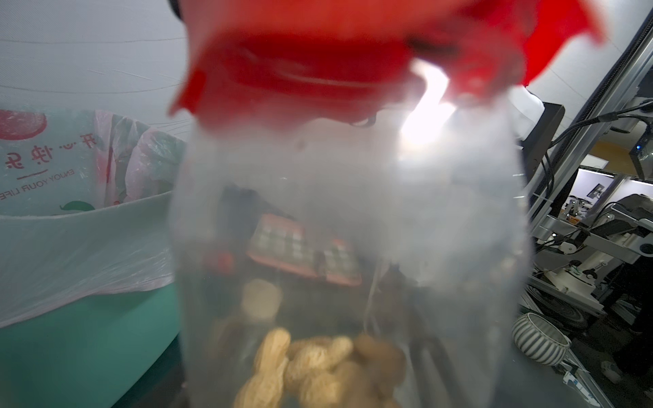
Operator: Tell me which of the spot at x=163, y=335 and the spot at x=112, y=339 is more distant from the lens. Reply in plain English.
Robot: The farther one is the spot at x=163, y=335.
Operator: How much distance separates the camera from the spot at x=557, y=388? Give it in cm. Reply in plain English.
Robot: Close to 51.3 centimeters.
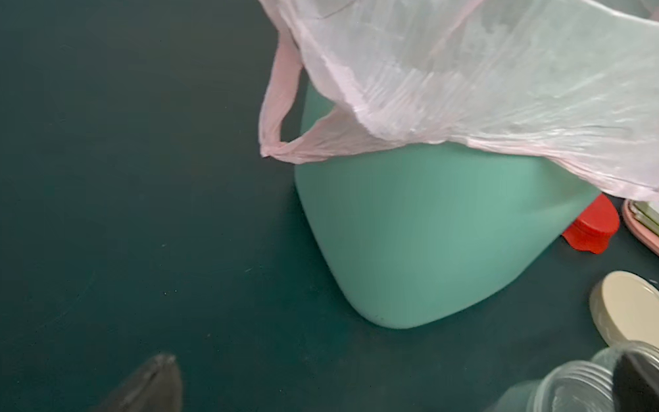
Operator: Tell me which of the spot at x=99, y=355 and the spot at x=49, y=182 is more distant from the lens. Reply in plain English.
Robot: The farther one is the spot at x=49, y=182.
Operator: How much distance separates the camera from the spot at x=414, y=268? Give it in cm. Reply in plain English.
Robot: Close to 27.4 centimeters.
